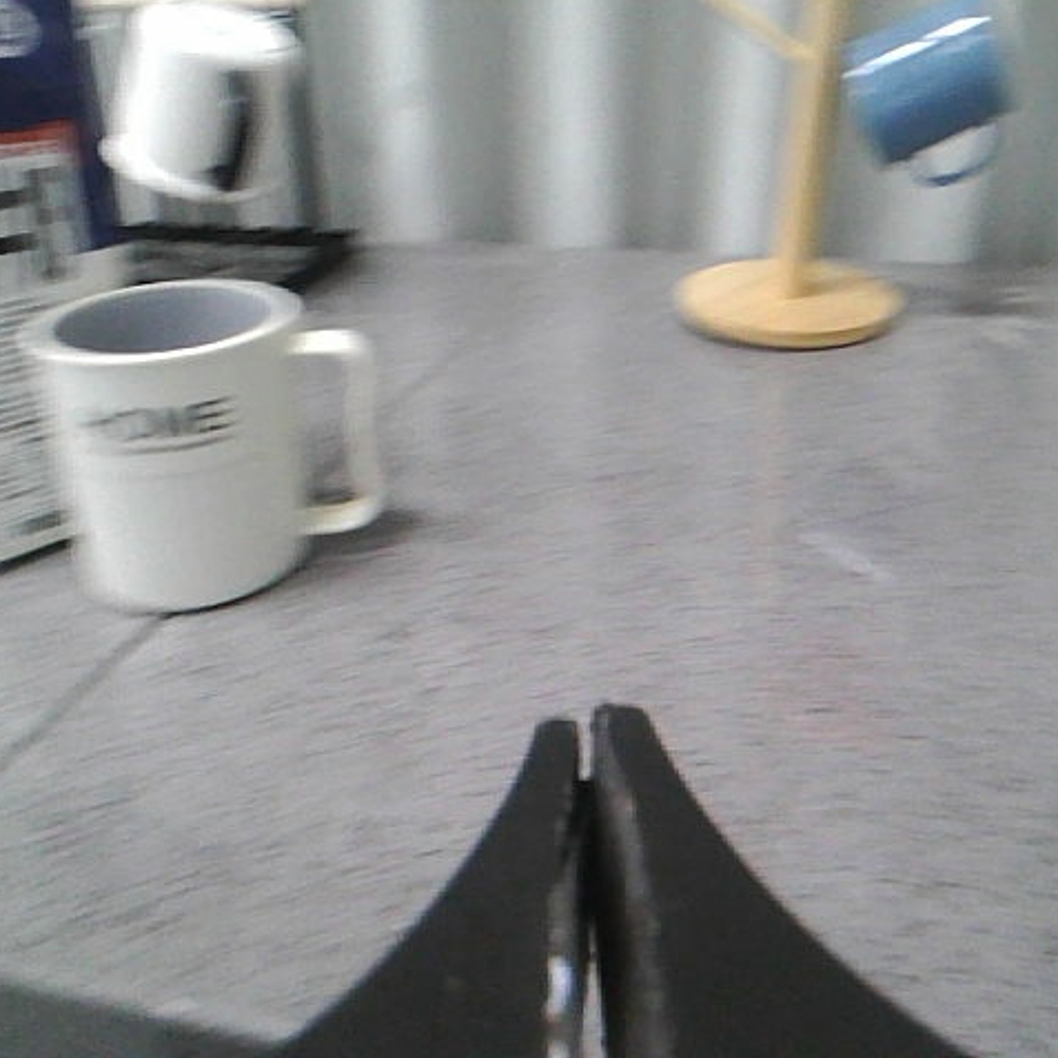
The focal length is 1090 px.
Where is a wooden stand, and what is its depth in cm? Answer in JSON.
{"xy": [790, 298], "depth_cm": 64.3}
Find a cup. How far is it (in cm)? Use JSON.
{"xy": [169, 375], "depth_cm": 34.3}
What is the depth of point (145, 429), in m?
0.350
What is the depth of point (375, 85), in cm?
78.2
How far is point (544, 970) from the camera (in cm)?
6.9
